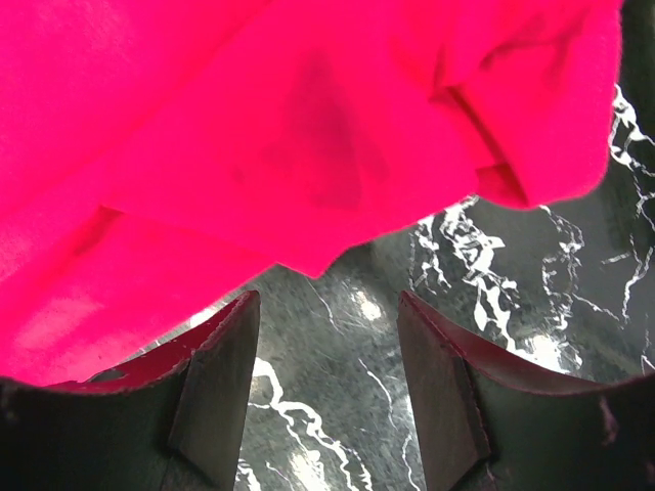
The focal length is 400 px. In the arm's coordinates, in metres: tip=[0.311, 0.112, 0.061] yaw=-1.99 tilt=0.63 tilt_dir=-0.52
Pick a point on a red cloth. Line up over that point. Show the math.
Red cloth: pixel (194, 145)
Where the gripper would land: (321, 268)
Error right in the picture ~ -0.047 m
Error up in the picture ~ 0.057 m
Picture right, in the arm's axes = (cos(yaw), sin(yaw)) = (cos(-1.99), sin(-1.99)) = (-0.407, -0.913)
Picture up, in the arm's axes = (-sin(yaw), cos(yaw)) = (0.913, -0.407)
Move = error right * picture right + error up * picture up = -0.047 * (-0.407, -0.913) + 0.057 * (0.913, -0.407) = (0.071, 0.020) m
Target = tip + move = (0.311, 0.112) + (0.071, 0.020) = (0.382, 0.132) m
Length of the move = sqrt(0.071**2 + 0.020**2) = 0.074 m
Lined up before moving (within 0.02 m)? 0.074 >= 0.02, so no
